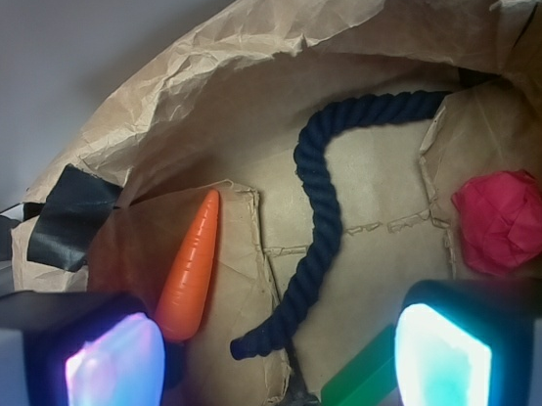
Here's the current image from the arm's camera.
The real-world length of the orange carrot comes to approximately ten centimetres.
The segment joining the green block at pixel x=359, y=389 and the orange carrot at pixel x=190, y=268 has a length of twelve centimetres.
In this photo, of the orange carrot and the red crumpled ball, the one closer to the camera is the red crumpled ball.
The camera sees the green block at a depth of seventeen centimetres.
